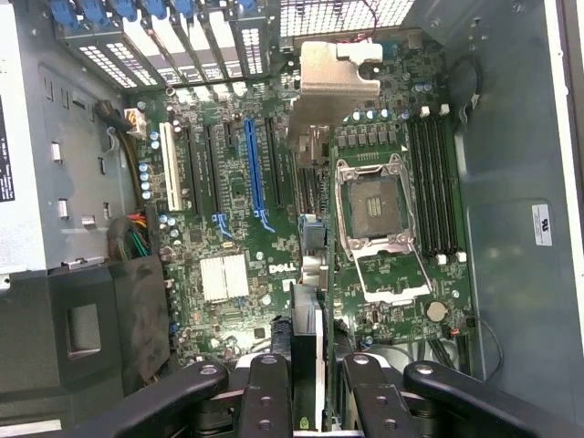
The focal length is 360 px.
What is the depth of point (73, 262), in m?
0.241
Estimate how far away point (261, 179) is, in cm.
36.0
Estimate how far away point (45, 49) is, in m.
0.240
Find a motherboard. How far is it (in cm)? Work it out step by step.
Position in the image: (232, 200)
Edges: (149, 225), (457, 183)
Apparent size = √((457 - 149)² + (225 - 183)²) = 311 px
Physical size ≈ 31.0 cm
Distance from the camera = focal length × physical size / apparent size = 360 × 31.0 / 311 = 35.9 cm
